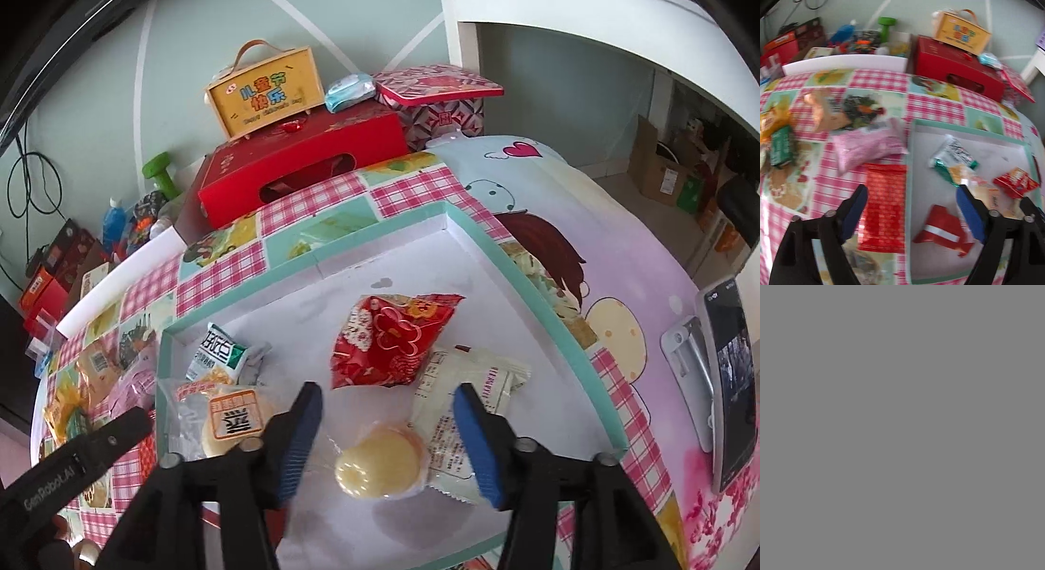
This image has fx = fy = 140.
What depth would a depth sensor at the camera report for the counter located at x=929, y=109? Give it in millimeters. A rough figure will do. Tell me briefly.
About 248 mm.
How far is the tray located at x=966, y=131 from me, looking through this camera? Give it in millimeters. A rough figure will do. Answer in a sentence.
The camera is 217 mm from the tray located at x=966, y=131.
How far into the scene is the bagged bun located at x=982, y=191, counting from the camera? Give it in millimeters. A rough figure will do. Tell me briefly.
130 mm or so.
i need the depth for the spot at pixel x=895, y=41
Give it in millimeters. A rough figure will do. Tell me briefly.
460 mm from the camera.
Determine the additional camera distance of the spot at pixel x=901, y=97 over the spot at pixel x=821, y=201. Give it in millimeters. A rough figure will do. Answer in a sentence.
That's about 104 mm.
